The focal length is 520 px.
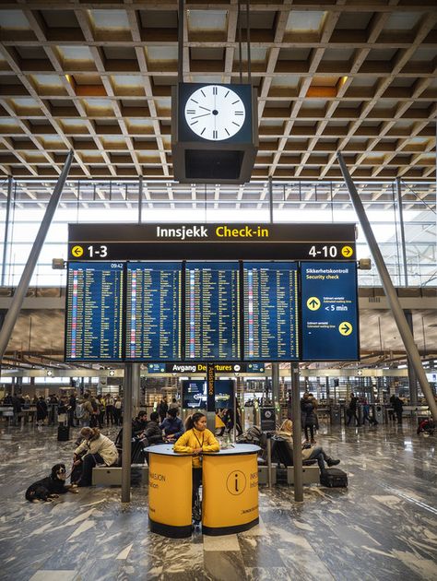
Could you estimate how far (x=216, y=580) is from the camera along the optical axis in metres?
4.87

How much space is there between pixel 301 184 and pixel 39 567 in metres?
16.2

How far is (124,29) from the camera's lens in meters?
10.5

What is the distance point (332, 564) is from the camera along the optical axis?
17.3 ft

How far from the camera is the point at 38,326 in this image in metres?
22.6

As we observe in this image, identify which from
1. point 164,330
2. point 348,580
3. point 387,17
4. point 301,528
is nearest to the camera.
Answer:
point 348,580

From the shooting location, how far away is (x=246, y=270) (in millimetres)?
7996

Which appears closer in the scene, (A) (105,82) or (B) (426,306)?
(A) (105,82)

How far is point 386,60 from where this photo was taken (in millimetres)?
11555

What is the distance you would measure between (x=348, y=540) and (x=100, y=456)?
17.6 feet

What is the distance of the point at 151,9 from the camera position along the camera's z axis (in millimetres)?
9680

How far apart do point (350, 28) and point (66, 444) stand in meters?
13.7

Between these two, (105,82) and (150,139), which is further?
(150,139)

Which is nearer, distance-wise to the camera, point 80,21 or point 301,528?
point 301,528

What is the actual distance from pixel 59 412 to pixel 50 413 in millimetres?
3613

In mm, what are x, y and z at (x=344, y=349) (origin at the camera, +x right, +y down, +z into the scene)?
(1833, 866, 7641)

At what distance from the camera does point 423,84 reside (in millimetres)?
12047

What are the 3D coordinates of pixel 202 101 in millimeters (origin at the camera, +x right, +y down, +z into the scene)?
(-164, -1918, 5336)

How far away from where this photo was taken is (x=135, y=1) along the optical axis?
31.0 feet

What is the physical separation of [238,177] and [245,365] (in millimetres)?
16207

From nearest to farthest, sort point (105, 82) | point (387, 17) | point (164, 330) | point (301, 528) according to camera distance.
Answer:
point (301, 528) < point (164, 330) < point (387, 17) < point (105, 82)

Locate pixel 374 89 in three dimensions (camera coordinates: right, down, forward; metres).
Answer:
(3.72, -4.77, 12.48)

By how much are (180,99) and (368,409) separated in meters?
25.6
